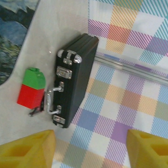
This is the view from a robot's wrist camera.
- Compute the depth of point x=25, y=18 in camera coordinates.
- Roughly 10 cm.
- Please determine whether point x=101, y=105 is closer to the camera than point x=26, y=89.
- No.
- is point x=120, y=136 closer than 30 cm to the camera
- No.
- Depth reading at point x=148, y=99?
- Roughly 71 cm.
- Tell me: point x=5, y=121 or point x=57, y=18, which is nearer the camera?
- Point x=5, y=121.
